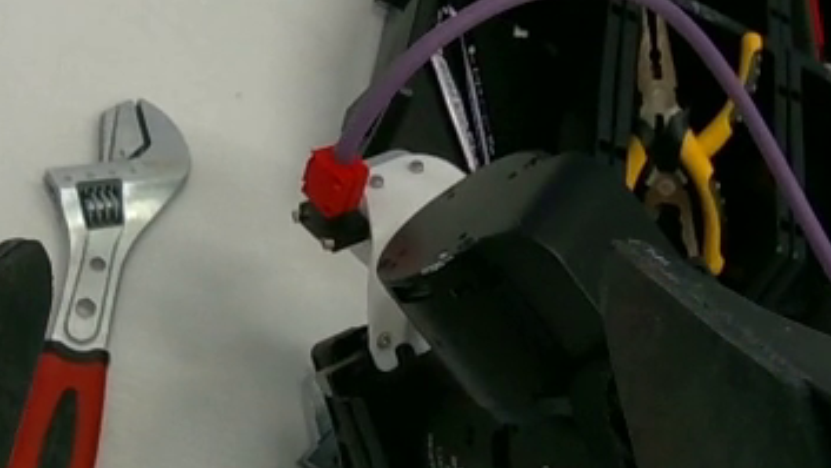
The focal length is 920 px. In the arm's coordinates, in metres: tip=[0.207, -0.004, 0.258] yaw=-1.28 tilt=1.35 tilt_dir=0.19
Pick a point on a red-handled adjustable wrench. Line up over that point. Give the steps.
Red-handled adjustable wrench: at (60, 429)
Spot straight below the gripper: (90, 462)
Error right in the picture ≈ -0.014 m
Error up in the picture ≈ 0.012 m
Picture right, in the arm's axes = (cos(yaw), sin(yaw)) = (cos(-1.28), sin(-1.28)) = (0.287, -0.958)
Picture up, in the arm's axes = (-sin(yaw), cos(yaw)) = (0.958, 0.287)
Move = error right * picture right + error up * picture up = -0.014 * (0.287, -0.958) + 0.012 * (0.958, 0.287) = (0.007, 0.017) m
New position = tip + move = (0.207, -0.004) + (0.007, 0.017) = (0.214, 0.013) m
Length of the move = sqrt(0.007^2 + 0.017^2) = 0.018 m
Lined up before the move (within 0.02 m)? 0.018 < 0.02, so yes
